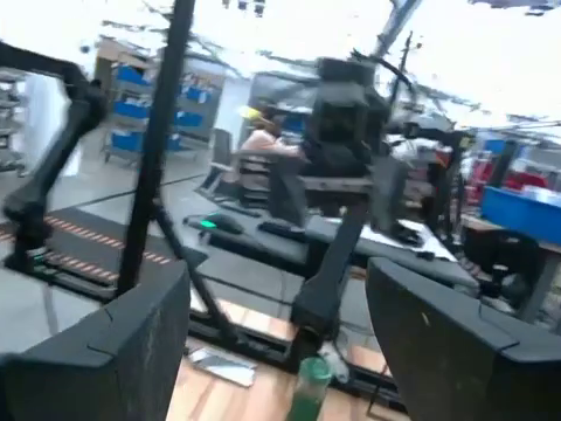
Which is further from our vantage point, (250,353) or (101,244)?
(101,244)

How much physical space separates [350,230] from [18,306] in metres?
2.061

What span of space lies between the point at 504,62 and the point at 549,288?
2351 mm

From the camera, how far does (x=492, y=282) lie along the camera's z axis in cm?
254.7

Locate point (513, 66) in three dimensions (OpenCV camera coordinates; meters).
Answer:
(2.200, -1.370, 3.800)

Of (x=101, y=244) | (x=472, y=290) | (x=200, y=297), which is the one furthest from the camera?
(x=101, y=244)

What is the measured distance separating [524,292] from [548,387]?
2.945 m

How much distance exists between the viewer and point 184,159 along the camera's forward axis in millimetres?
4564

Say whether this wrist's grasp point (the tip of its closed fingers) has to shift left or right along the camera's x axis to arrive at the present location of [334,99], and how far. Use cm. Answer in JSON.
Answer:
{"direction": "right", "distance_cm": 4.6}

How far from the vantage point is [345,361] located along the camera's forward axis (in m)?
0.732

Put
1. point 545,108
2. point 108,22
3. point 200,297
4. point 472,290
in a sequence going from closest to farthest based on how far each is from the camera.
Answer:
point 200,297
point 472,290
point 545,108
point 108,22

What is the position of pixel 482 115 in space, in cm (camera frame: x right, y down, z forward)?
(200.6, -95.4, 398.8)

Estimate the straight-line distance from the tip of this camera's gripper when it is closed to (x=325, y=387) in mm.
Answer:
486

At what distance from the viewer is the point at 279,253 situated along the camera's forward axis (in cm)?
107.1

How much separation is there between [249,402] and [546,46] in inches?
172.20

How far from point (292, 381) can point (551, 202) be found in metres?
2.452

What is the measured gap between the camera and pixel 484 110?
3.975 metres

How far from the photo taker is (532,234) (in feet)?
7.725

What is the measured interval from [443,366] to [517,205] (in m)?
2.677

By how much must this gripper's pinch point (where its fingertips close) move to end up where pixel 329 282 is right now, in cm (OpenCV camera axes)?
(8.3, 10.8, 57.4)

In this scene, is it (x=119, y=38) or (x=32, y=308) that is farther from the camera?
(x=119, y=38)

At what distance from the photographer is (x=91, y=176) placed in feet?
15.386

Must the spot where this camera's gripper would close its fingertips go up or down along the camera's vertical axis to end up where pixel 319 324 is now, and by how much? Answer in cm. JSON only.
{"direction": "down", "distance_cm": 17.7}

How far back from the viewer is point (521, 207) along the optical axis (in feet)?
7.756

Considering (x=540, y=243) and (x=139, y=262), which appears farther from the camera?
(x=540, y=243)

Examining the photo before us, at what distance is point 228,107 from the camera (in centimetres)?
443.3

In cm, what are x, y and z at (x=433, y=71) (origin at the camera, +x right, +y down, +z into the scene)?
(151.6, -138.8, 395.2)
